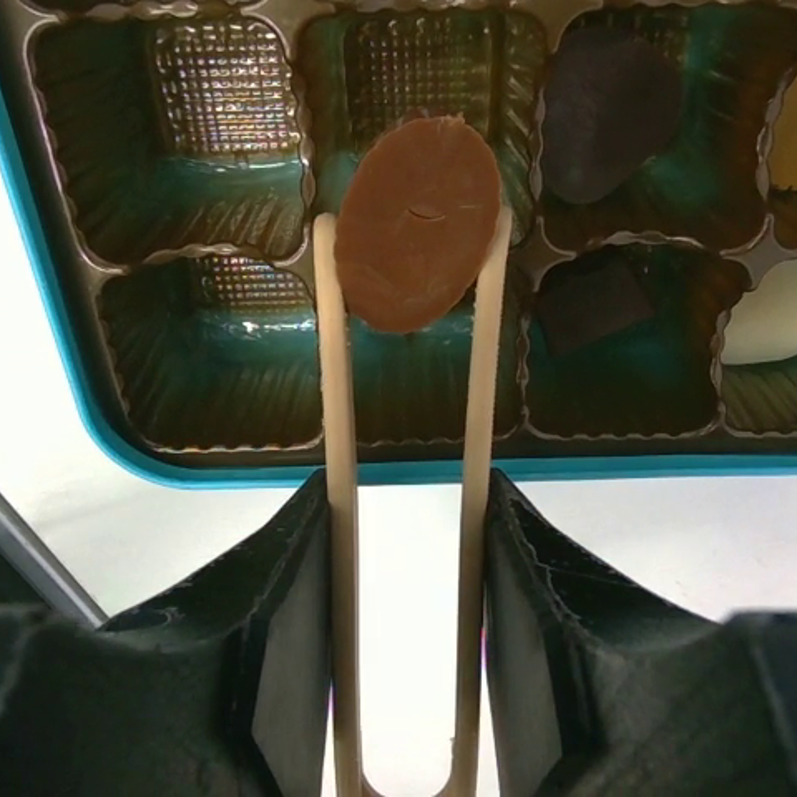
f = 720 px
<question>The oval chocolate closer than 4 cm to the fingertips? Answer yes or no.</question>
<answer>no</answer>
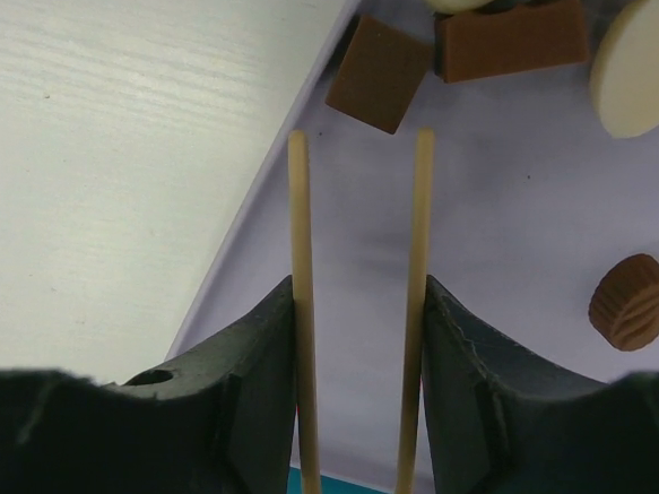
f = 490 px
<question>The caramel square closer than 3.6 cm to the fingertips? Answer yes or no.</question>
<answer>no</answer>
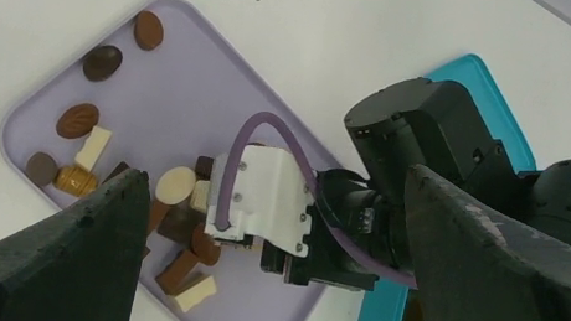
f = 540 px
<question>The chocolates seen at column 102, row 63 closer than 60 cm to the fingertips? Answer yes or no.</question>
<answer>yes</answer>
